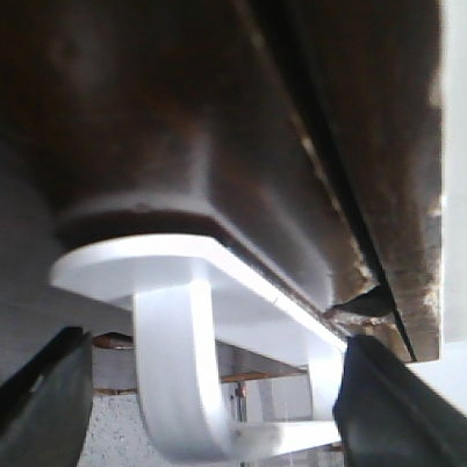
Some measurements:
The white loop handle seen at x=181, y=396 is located 15 mm from the end effector's fingertips.
